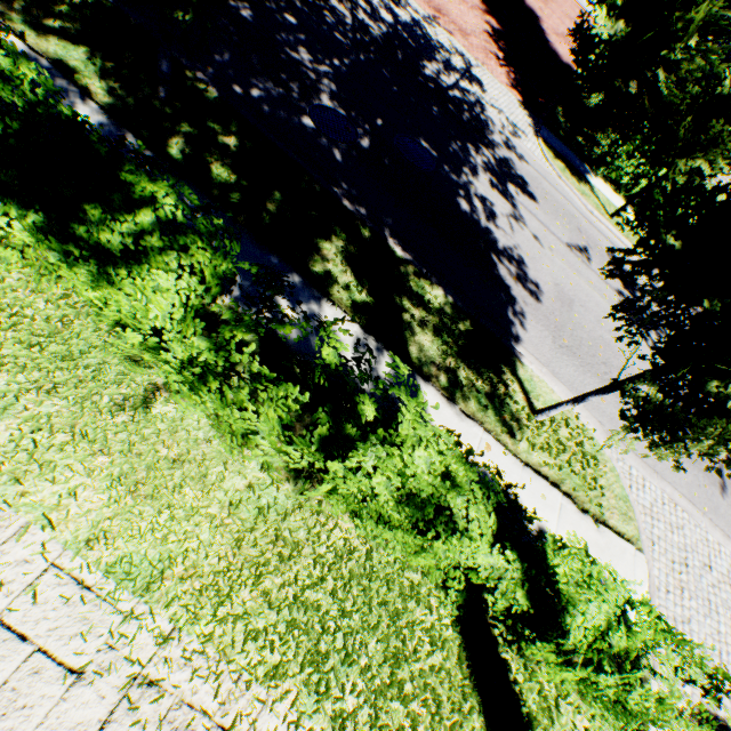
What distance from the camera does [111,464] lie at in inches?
135

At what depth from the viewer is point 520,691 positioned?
424 cm

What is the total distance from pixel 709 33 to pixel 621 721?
19328 mm

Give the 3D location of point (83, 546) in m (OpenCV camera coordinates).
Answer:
(-2.42, 1.56, 3.14)

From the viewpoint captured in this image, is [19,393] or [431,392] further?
[431,392]

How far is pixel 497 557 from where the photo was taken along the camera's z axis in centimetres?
361

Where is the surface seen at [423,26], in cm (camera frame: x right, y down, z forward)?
(204, -1196, 1291)

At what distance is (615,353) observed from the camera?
8.89 metres

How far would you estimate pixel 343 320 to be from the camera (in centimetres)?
362

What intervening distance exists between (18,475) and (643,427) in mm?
6287

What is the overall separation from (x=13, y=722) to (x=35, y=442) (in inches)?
79.0

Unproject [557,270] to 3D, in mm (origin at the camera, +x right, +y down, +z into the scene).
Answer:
(4998, -2477, 9492)

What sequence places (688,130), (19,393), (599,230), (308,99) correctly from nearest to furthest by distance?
(19,393), (308,99), (688,130), (599,230)

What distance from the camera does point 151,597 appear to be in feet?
10.5

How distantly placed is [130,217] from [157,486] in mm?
2485

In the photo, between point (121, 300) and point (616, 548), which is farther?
point (616, 548)

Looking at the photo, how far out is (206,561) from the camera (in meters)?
3.48

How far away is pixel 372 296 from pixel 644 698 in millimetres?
5794

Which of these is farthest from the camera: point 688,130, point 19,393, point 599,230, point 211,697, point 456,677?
point 599,230

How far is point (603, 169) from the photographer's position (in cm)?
1412

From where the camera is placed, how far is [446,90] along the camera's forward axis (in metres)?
11.4

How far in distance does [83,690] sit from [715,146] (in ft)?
53.2

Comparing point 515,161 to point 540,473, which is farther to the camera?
point 515,161
